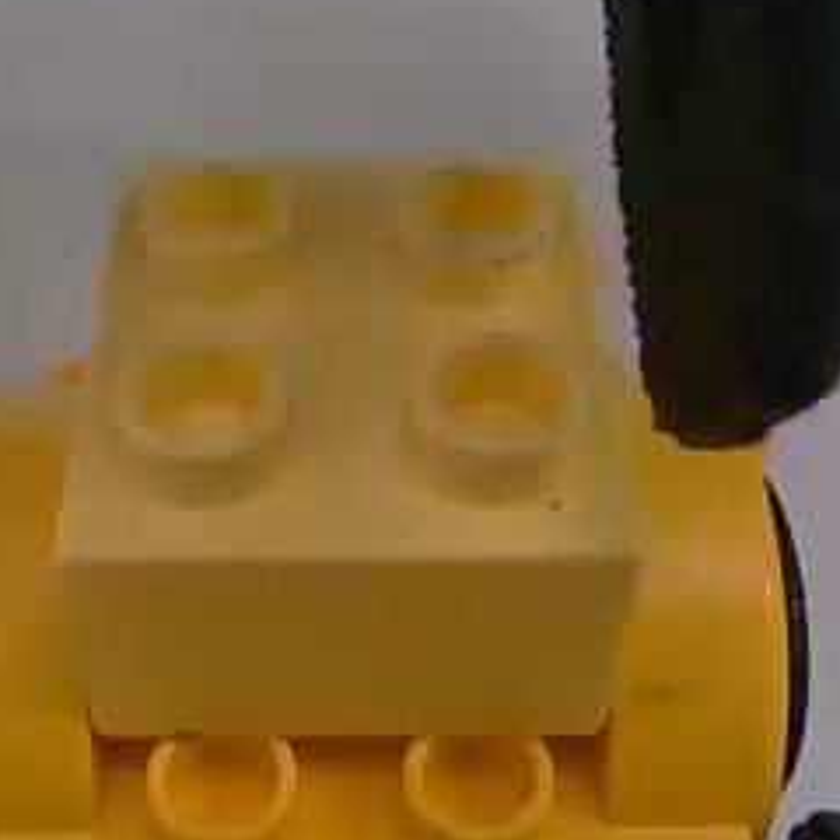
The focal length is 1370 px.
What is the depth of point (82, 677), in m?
0.08
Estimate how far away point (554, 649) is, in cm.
8.1
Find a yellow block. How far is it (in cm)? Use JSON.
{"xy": [351, 519], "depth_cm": 7.8}
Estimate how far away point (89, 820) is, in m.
0.09
